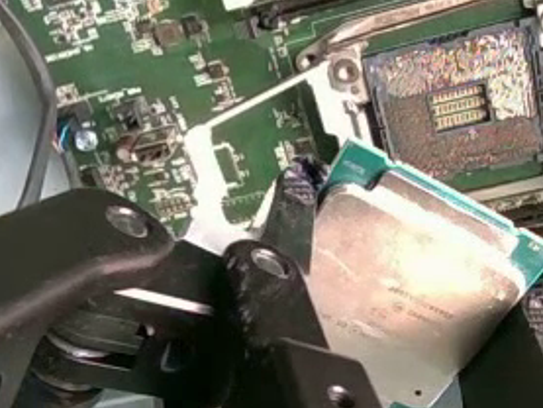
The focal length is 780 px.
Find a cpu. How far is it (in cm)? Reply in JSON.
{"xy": [416, 271], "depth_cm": 14.2}
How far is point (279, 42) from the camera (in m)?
0.26
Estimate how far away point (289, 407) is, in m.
0.09
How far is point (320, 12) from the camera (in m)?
0.26
